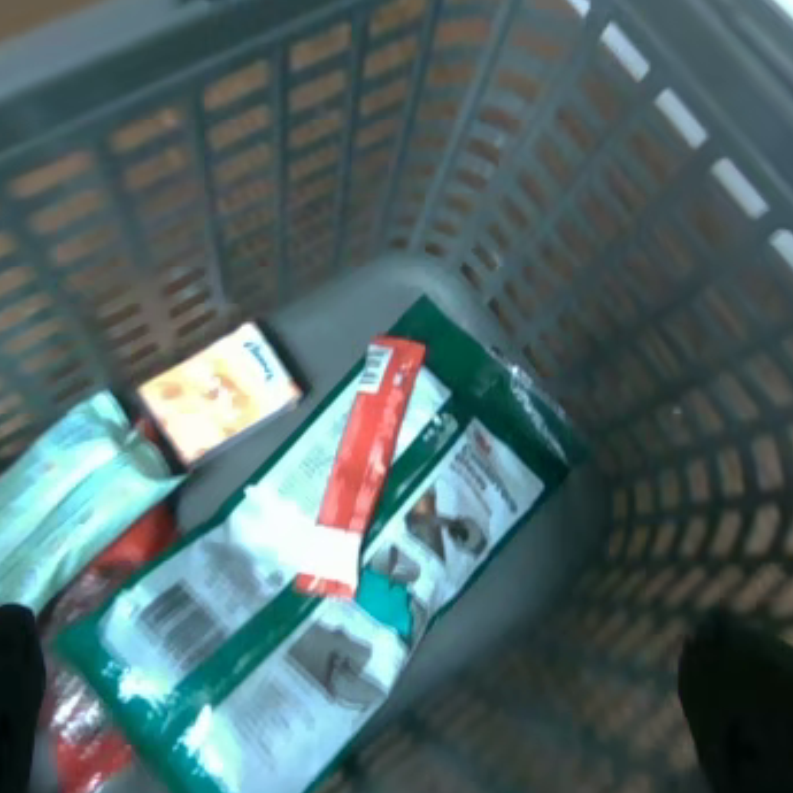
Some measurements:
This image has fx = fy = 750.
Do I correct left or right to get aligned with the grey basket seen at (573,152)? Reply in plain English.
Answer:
To bring the tool in line with the grey basket seen at (573,152), nudge it right.
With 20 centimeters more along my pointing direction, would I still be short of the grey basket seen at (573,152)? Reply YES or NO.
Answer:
YES
